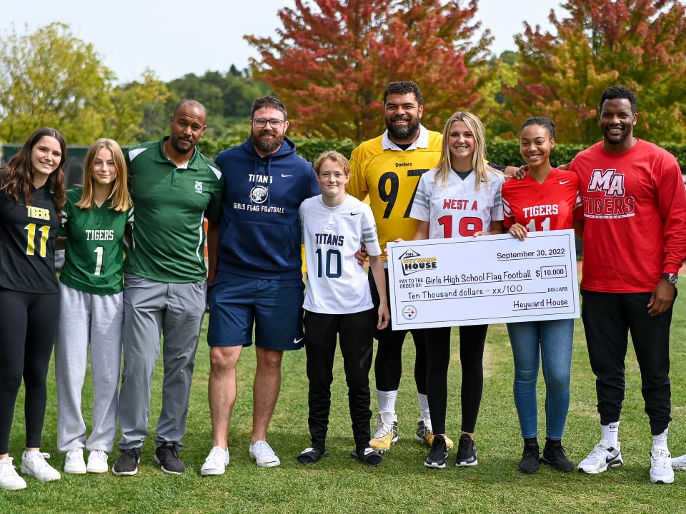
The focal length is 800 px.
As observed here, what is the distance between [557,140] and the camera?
79.4 ft

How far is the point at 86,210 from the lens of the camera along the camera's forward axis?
15.3 feet

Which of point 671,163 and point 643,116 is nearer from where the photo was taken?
point 671,163

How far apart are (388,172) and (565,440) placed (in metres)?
2.22

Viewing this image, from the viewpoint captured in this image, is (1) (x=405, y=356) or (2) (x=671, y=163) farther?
(1) (x=405, y=356)

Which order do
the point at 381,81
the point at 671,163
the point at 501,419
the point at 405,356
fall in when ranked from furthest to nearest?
the point at 381,81
the point at 405,356
the point at 501,419
the point at 671,163

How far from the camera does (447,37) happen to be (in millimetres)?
23117

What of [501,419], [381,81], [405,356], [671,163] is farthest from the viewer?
[381,81]

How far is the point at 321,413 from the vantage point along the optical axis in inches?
198

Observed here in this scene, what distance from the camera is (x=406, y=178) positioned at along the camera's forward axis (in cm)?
517

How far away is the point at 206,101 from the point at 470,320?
67.0 meters

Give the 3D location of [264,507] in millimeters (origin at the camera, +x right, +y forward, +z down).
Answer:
(-411, 4195, 1314)

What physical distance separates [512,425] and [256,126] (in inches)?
114

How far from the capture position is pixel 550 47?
2314cm

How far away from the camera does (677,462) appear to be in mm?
4890

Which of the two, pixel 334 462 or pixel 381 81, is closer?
pixel 334 462

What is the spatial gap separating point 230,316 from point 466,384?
59.6 inches

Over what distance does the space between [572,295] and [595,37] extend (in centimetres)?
2070

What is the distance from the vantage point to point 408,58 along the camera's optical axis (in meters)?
21.4

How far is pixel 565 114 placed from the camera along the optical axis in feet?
75.0

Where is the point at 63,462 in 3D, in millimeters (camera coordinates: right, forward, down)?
(-1716, 4912, 1260)

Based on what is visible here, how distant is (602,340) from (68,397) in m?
3.19

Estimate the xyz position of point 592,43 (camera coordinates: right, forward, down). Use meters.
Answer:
(7.36, 23.47, -6.28)
